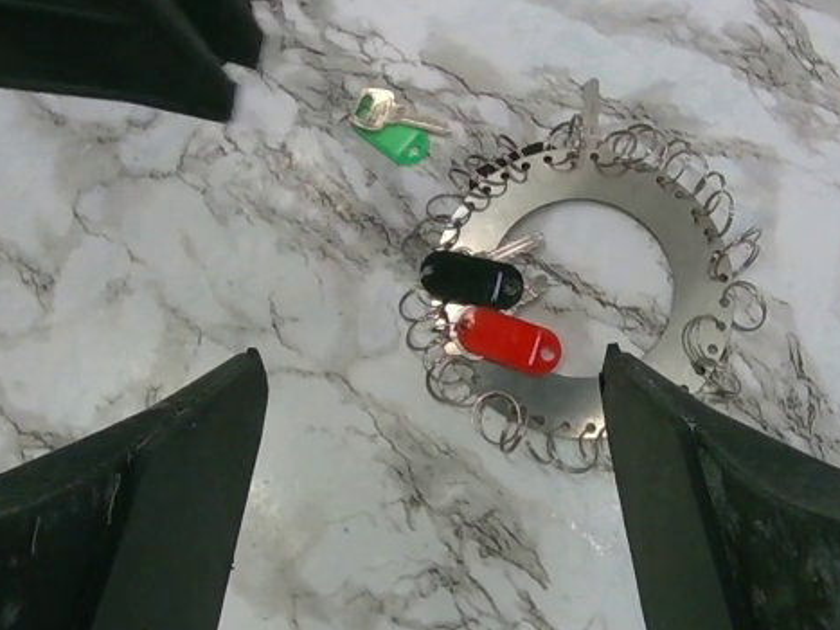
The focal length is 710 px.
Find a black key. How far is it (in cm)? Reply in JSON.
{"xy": [463, 279], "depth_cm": 32.8}
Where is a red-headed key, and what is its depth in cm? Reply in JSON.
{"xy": [495, 335], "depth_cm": 32.2}
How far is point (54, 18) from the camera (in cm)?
18.9
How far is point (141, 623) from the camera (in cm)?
9.2
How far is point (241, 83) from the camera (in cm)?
38.6
